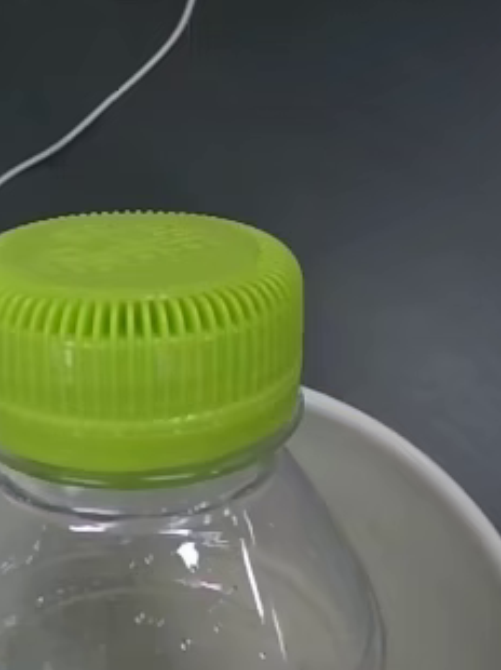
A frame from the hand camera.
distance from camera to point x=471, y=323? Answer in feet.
Roughly 4.2 ft.

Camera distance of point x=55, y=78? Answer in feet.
Roughly 4.9 ft.

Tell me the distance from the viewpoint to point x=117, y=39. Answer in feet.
Roughly 4.9 ft.

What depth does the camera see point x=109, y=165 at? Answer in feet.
Roughly 4.6 ft.

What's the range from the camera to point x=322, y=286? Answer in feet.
Roughly 4.3 ft.

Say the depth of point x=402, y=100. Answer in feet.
Roughly 4.6 ft.

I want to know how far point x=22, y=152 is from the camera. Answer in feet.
Roughly 4.7 ft.

